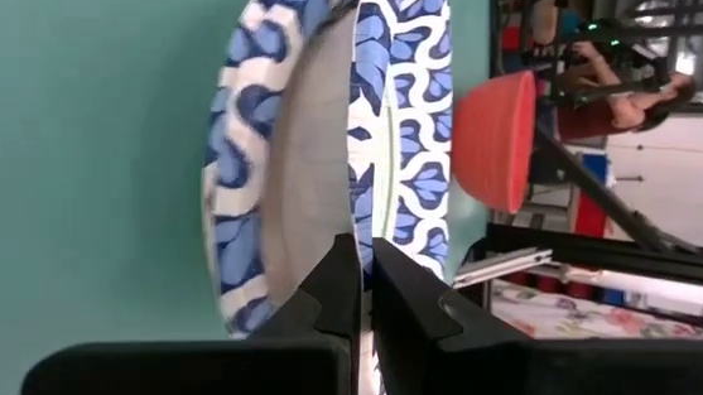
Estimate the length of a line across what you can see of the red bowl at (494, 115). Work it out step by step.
True size ~ 13.2 cm
Edges: (489, 206), (496, 77)
Size in pixels = sqrt((496 - 489)**2 + (206 - 77)**2) = 129 px
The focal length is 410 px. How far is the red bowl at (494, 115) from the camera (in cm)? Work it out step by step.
Depth = focal length * true size / size in pixels = 410 * 13.2 / 129 = 42.0 cm
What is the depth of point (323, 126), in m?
0.110
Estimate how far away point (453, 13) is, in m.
0.401
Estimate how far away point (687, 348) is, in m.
0.035
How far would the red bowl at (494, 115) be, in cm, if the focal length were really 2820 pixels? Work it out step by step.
Depth = focal length * true size / size in pixels = 2820 * 13.2 / 129 = 288.6 cm
